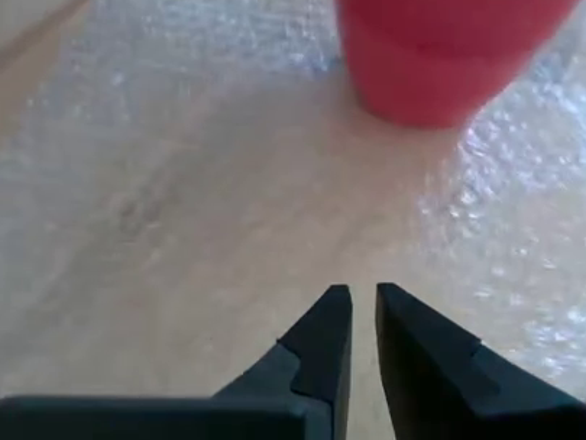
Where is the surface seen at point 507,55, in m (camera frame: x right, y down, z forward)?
(0.067, -0.052, 0.145)

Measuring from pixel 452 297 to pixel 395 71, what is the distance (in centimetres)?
8.1

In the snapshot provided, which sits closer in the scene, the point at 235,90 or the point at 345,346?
the point at 345,346

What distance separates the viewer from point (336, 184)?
182 mm

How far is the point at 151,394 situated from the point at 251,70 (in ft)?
0.460

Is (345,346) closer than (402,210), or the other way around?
(345,346)

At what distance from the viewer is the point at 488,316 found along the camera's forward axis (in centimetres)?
15.7

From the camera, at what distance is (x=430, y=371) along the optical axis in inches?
2.60

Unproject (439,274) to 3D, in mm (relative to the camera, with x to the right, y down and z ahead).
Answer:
(52, 19, 164)

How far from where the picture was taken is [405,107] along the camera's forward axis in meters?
0.179

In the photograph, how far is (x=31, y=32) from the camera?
0.731 feet

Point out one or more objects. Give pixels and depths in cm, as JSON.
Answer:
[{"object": "mug", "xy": [453, 31], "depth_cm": 13.7}]

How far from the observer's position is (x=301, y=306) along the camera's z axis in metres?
0.159

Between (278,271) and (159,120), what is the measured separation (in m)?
0.084

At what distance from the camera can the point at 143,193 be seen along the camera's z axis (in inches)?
7.10

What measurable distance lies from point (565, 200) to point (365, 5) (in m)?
0.107

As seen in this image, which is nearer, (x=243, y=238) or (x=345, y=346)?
(x=345, y=346)

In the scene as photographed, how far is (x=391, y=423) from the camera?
6.9 cm
